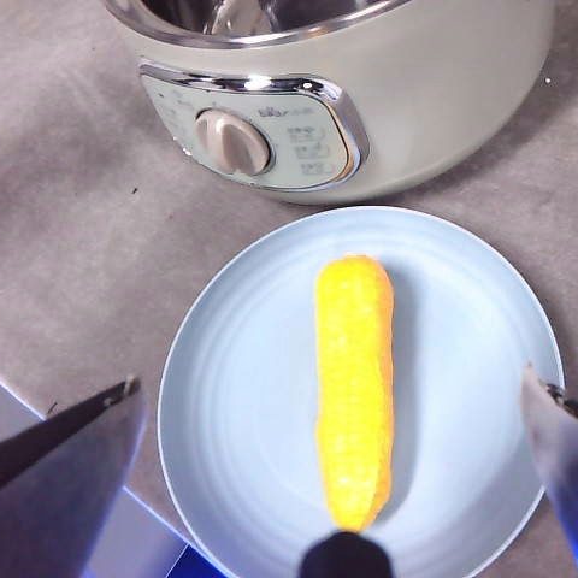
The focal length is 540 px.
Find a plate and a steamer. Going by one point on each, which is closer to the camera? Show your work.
Plate: pixel (231, 397), depth ≈ 29.8 cm
Steamer: pixel (424, 108), depth ≈ 26.2 cm
Compare the depths: 26.2 < 29.8
Closer to the camera: steamer
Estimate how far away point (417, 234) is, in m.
0.303
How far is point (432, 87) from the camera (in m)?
0.254
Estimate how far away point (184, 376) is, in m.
0.298
